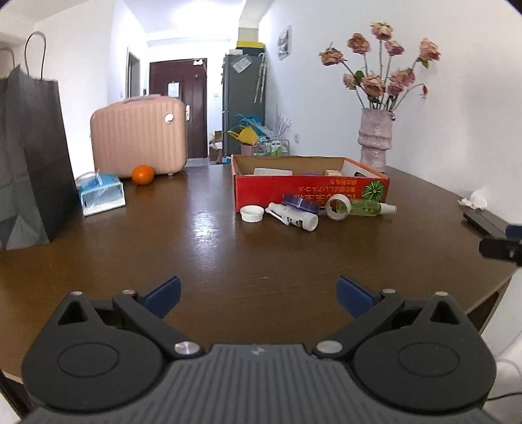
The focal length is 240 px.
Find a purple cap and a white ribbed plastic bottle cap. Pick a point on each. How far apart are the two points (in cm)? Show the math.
Purple cap: pixel (289, 199), depth ≈ 41.1 cm
White ribbed plastic bottle cap: pixel (251, 214), depth ≈ 42.3 cm
Offset in the image plane ≈ 6.9 cm
Depth offset = 42.3 − 41.1 = 1.2 cm
Distance = √(offset in the image plane² + depth offset²) = √(6.9² + 1.2²) = 7.0 cm
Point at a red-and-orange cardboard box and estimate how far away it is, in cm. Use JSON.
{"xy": [309, 183], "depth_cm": 44.4}
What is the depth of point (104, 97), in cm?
213.7
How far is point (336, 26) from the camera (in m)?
1.207
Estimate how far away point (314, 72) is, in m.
1.664
